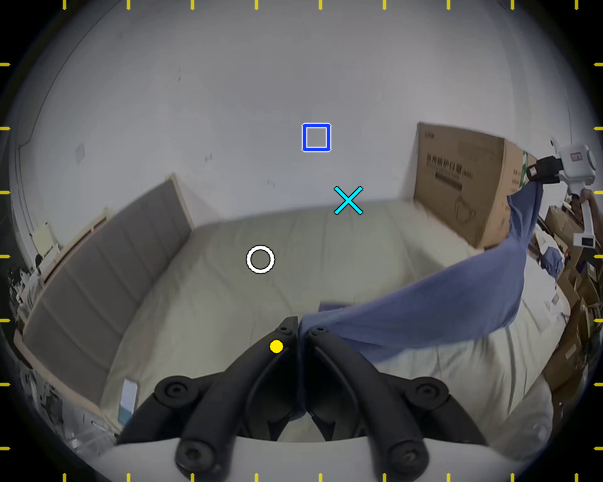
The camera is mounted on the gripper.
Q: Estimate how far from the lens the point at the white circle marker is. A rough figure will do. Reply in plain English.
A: 685 millimetres, roughly.
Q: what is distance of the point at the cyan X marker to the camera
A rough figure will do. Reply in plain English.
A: 1051 millimetres from the camera.
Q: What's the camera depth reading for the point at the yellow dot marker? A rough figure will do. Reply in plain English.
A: 76 millimetres.
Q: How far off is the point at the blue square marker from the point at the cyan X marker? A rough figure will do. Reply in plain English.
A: Best guess: 421 millimetres.
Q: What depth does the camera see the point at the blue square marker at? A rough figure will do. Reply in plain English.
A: Looks like 848 millimetres.
